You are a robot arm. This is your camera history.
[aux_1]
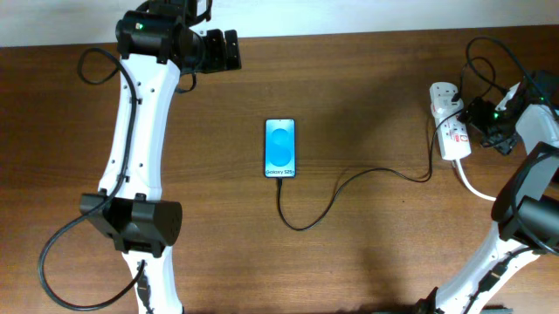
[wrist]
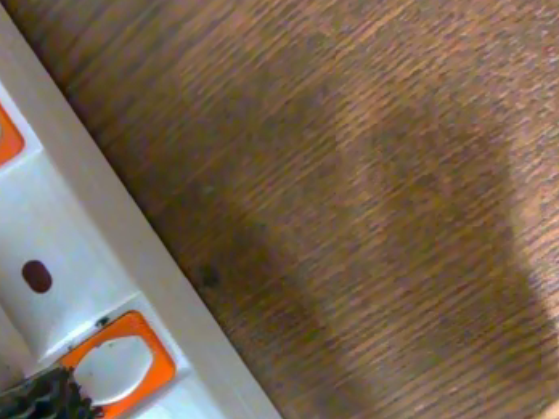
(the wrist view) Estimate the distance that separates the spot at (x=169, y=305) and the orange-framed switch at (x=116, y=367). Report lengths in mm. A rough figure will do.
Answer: roughly 15 mm
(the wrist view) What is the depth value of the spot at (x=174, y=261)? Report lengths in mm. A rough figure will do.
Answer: roughly 124 mm
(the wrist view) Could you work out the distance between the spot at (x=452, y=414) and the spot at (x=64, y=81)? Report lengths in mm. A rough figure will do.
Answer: roughly 119 mm
